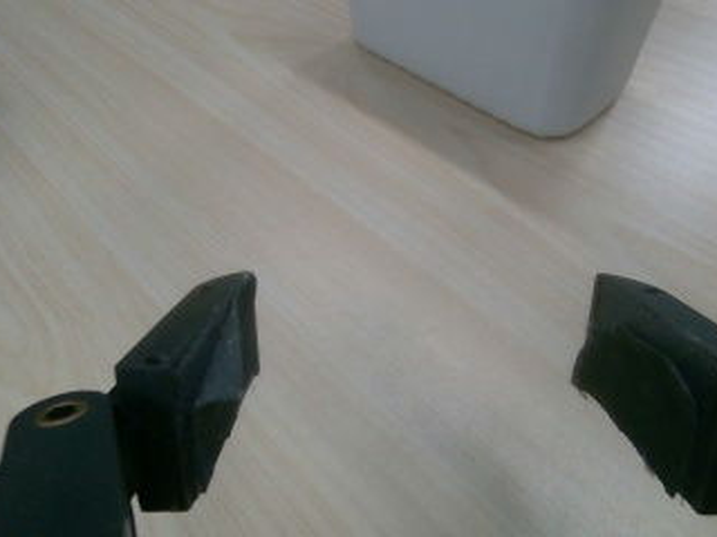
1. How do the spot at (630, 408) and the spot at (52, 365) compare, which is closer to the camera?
spot at (630, 408)
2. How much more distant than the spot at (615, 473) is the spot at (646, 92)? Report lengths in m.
0.087
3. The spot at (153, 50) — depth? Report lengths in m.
0.288
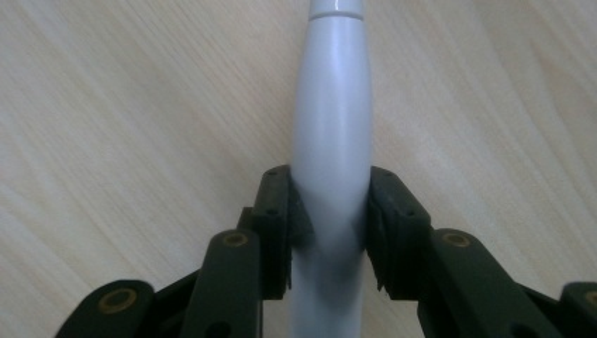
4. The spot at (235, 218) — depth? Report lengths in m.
0.130
